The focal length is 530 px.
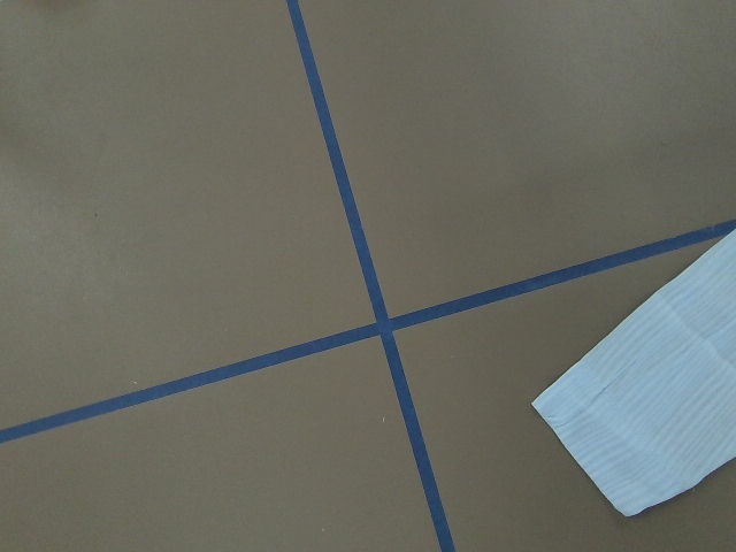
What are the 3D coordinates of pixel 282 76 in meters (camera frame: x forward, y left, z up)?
(0.470, 0.076, 0.178)

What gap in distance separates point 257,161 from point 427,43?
180mm

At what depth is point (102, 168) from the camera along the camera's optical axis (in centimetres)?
46.6

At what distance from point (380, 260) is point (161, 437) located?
0.220m

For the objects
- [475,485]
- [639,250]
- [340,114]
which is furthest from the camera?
[340,114]

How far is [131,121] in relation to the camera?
0.472 m

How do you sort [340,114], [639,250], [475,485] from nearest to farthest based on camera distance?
1. [475,485]
2. [639,250]
3. [340,114]

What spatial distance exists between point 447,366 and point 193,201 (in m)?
0.251

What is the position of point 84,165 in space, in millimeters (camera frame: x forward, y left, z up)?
(468, 249, 100)

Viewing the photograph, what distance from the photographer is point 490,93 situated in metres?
0.452

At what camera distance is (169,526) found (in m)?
0.403

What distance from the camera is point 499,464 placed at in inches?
15.53

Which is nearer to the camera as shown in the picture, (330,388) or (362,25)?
(330,388)

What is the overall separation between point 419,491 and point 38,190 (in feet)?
1.338

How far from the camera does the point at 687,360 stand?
396mm

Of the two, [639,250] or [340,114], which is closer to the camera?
[639,250]

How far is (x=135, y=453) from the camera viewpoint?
41.6 cm

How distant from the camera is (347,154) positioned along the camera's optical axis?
45.1 centimetres

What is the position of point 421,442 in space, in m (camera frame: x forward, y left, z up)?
(0.402, -0.040, -0.122)

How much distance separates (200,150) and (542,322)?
0.318 m

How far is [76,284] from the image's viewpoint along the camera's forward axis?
1.465 ft

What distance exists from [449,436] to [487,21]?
0.351 m
